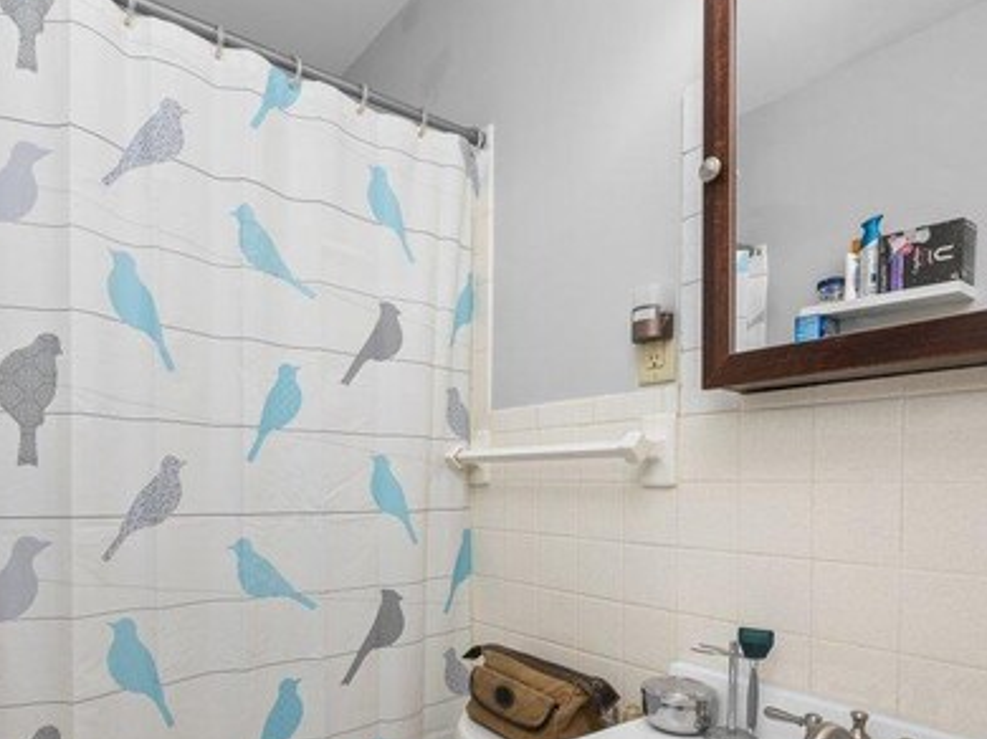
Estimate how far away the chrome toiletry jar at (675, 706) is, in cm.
99.7
